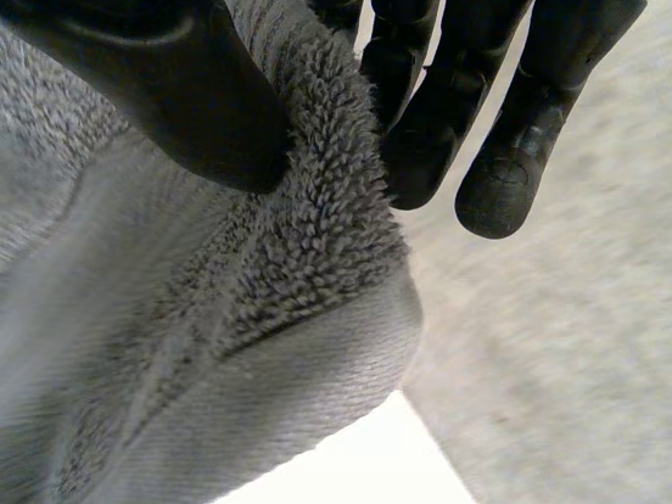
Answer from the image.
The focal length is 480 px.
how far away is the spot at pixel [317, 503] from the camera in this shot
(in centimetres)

47.5 centimetres.

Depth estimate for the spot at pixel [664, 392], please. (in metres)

0.565 metres.

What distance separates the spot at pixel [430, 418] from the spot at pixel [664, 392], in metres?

0.299 metres.

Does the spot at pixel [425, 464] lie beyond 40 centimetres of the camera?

Yes.

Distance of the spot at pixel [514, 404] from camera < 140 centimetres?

Yes.

